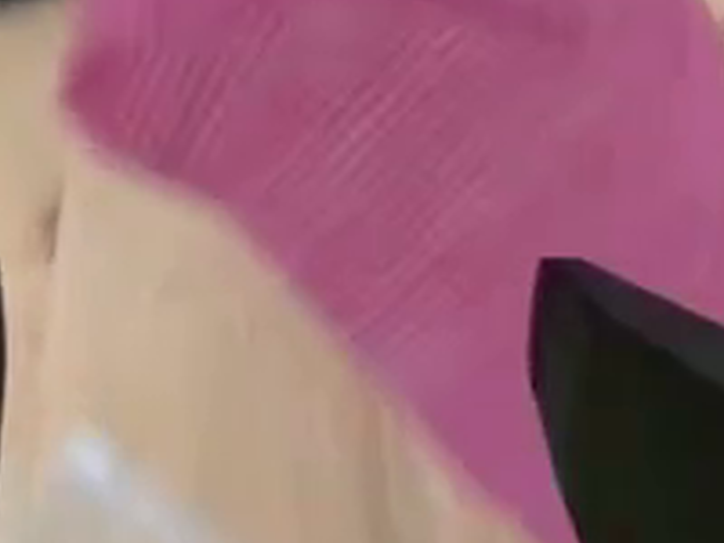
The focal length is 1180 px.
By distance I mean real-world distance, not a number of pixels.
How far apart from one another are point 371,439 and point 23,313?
0.509ft

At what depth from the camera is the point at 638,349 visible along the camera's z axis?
0.304 ft

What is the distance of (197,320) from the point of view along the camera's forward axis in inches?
15.99

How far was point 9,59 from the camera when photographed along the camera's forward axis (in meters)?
0.572

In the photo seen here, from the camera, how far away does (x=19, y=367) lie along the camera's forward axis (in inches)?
16.26

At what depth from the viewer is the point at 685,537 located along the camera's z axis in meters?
0.089

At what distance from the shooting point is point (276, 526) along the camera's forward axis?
34.0 centimetres

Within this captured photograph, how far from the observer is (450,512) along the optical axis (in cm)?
32.8

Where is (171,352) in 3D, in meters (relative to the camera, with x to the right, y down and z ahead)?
(-0.065, 0.027, 0.398)

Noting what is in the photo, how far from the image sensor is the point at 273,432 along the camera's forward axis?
36.4 cm

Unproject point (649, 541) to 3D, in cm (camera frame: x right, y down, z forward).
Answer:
(2.1, 2.0, 9.4)

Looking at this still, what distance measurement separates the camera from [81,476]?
371 millimetres

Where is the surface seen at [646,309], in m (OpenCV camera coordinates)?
(0.022, 0.003, 0.097)
